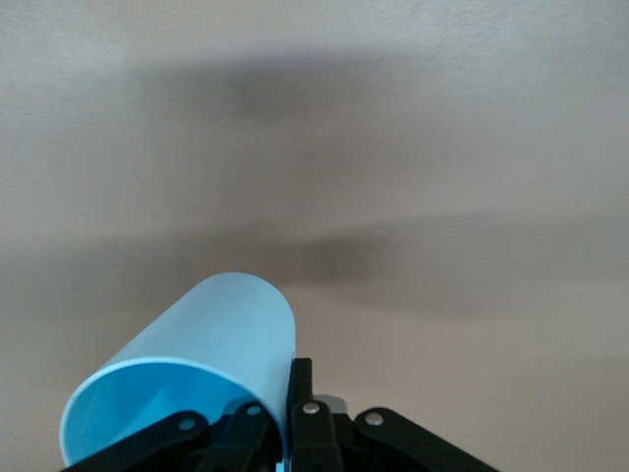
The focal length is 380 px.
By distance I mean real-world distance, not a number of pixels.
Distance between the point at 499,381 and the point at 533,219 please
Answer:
Roughly 0.130 m.
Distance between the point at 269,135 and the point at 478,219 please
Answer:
Roughly 0.134 m.
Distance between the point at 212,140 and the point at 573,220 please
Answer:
Roughly 0.219 m.
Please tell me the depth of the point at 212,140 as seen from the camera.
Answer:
It's about 0.225 m away.
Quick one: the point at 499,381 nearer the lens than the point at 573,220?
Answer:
No
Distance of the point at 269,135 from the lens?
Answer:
Around 0.221 m.
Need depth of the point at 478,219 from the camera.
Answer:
It's about 0.229 m away.
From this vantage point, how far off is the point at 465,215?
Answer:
That's 0.228 m.
